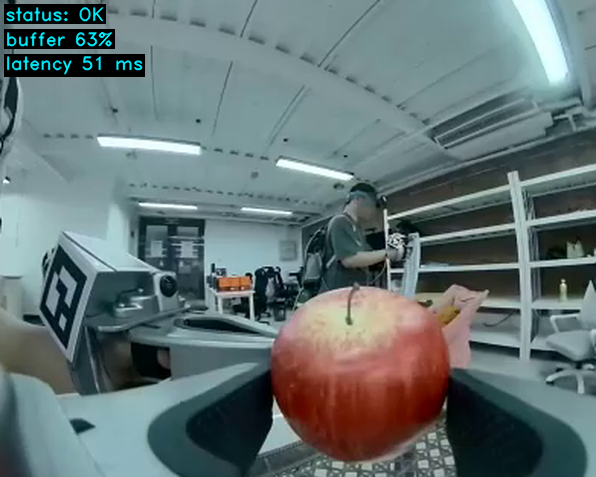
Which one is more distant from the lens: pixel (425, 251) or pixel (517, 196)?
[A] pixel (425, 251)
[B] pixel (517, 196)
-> [A] pixel (425, 251)
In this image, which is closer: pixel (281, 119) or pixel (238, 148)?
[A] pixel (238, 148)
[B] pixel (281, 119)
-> [B] pixel (281, 119)
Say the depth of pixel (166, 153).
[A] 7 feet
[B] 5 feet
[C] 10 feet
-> [C] 10 feet
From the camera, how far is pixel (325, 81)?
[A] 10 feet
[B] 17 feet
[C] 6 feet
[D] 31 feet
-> [C] 6 feet
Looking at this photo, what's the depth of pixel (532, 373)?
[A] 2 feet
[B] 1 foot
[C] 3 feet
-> [C] 3 feet
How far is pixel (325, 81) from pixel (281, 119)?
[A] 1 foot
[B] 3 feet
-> [B] 3 feet
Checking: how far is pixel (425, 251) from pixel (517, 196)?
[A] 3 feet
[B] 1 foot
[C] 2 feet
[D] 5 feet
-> [D] 5 feet
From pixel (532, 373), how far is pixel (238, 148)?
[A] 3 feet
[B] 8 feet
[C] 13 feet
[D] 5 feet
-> [C] 13 feet
